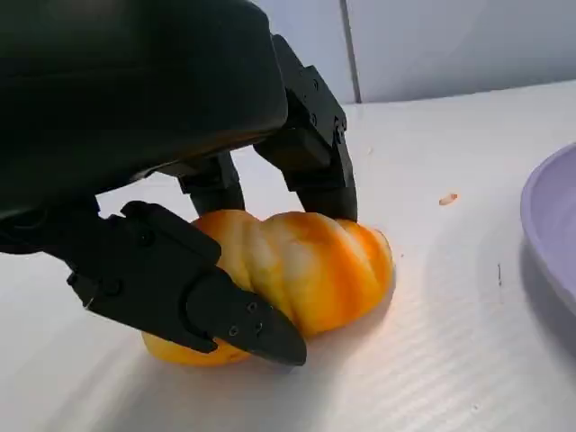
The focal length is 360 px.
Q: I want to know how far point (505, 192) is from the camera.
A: It's about 197 millimetres away.
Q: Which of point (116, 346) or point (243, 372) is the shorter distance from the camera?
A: The nearer one is point (243, 372).
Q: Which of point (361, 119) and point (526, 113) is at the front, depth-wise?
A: The nearer one is point (526, 113).
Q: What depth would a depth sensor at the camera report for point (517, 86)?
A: 365 millimetres, roughly.
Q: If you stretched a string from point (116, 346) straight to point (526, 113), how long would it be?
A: My estimate is 334 millimetres.
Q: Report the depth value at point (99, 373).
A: Approximately 146 millimetres.
